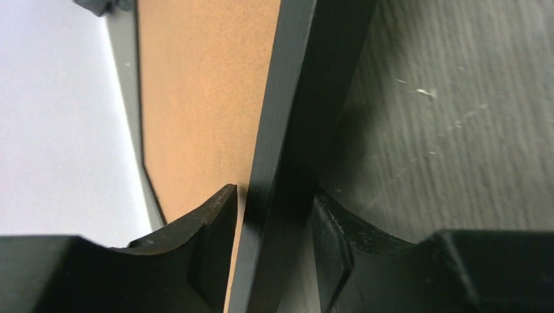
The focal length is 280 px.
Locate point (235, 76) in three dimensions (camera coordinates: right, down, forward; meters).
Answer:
(-0.022, -0.044, 0.153)

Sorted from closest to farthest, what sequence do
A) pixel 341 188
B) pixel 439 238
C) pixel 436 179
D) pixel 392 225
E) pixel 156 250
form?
1. pixel 439 238
2. pixel 156 250
3. pixel 436 179
4. pixel 392 225
5. pixel 341 188

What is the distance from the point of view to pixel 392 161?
0.135 meters

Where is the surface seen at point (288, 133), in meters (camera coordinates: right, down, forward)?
(0.004, -0.009, 0.097)

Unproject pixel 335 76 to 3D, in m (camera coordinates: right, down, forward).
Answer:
(0.019, -0.027, 0.092)

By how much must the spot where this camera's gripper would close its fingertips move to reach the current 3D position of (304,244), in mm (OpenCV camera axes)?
(22, 43, 49)

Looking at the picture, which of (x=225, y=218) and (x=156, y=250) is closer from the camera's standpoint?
(x=156, y=250)

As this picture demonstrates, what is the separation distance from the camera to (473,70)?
0.340ft

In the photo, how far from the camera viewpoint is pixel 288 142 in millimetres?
99

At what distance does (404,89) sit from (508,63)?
0.037m

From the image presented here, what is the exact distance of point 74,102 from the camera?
558 millimetres

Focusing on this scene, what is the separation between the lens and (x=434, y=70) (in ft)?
0.374

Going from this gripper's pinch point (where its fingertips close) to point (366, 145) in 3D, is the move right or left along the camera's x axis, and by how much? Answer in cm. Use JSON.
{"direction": "right", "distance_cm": 4.9}

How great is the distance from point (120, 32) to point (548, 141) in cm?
58.5

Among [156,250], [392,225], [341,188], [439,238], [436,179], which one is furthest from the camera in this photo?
[341,188]

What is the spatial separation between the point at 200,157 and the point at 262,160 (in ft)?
0.368

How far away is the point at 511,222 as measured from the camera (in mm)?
102

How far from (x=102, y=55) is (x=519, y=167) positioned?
2.334 feet

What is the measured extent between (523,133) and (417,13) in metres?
0.061

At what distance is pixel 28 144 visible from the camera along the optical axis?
51.1 cm

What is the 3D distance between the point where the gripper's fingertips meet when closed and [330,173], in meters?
0.040

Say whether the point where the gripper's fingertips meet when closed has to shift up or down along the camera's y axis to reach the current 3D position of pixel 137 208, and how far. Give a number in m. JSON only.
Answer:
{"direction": "down", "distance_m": 0.090}

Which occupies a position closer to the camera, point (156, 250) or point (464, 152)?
point (156, 250)

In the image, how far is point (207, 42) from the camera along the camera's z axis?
0.596 ft

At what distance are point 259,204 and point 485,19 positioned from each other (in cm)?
10.7

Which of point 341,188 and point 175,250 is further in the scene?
point 341,188

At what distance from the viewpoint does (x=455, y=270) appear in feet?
0.110
